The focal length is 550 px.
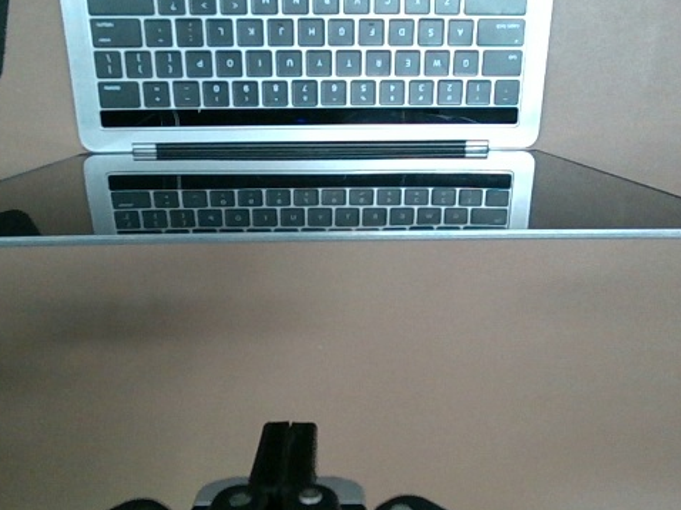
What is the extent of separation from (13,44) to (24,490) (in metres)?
0.34

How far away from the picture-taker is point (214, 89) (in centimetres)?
34.6

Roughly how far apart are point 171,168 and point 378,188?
5.01 inches

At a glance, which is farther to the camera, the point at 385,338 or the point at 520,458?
the point at 520,458

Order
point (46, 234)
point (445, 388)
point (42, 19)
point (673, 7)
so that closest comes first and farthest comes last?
point (46, 234), point (42, 19), point (673, 7), point (445, 388)

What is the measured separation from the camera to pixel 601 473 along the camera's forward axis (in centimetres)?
47.2

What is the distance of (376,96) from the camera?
356mm

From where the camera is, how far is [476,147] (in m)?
0.37

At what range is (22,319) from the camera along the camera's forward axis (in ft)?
1.29

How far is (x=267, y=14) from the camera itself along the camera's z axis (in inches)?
13.20

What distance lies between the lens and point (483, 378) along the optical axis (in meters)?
0.43

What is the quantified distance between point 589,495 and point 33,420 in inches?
18.12

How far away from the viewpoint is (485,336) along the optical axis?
0.42m

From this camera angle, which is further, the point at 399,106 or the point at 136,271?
the point at 136,271

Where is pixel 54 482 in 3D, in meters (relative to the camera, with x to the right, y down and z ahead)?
(-0.230, 0.183, 0.438)

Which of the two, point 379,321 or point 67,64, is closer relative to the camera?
point 67,64

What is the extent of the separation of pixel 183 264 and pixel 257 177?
0.347 feet

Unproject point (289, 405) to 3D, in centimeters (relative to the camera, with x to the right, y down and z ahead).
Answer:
(-4.0, 11.7, 43.0)

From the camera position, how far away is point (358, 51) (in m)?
0.35

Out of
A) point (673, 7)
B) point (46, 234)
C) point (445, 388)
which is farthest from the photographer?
point (445, 388)

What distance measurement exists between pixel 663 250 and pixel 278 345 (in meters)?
0.29

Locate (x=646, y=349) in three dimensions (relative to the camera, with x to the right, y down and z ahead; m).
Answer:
(0.238, 0.074, 0.436)

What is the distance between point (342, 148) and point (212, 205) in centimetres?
12.2
